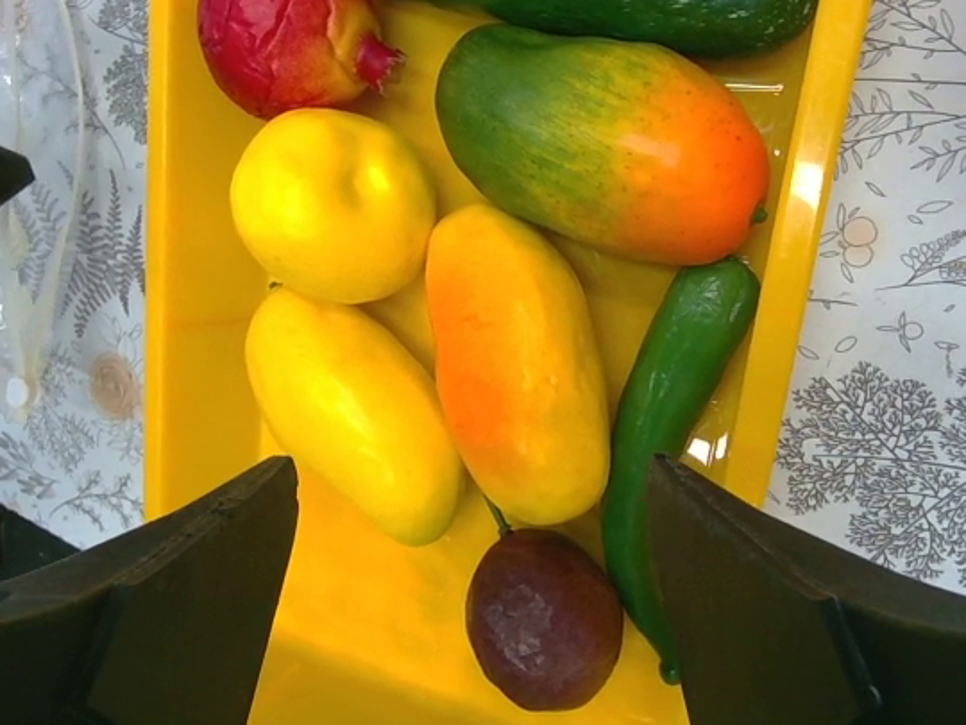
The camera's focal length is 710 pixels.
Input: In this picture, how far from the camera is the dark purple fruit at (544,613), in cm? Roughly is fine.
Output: I'd estimate 24 cm.
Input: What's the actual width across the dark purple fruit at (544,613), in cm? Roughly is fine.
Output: Approximately 6 cm.
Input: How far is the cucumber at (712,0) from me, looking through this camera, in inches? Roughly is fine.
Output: 8 in from the camera.
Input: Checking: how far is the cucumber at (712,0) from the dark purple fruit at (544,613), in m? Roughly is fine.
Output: 0.20 m or so.
